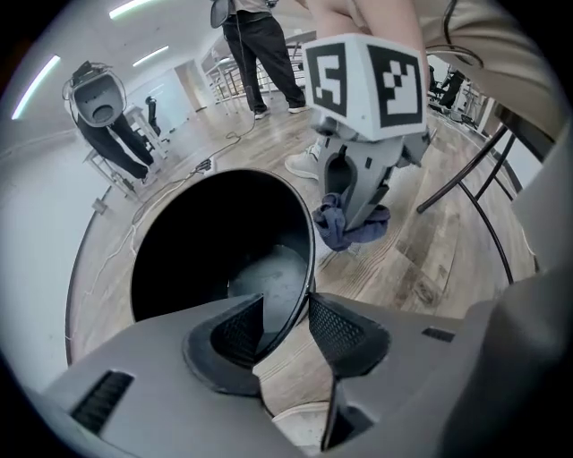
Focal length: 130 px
how far is the surface at (286, 170) from the surface at (378, 227) in real life
48.4 centimeters
how far is the surface at (346, 212) from the surface at (343, 320) in real life
11.7 centimeters
how far is the surface at (179, 177) from the surface at (279, 160) in real life
75.6 centimeters
Quick one: depth of the surface at (286, 170)?
56.1 centimeters
the surface at (343, 320) vs the surface at (179, 177), which is further away
the surface at (179, 177)
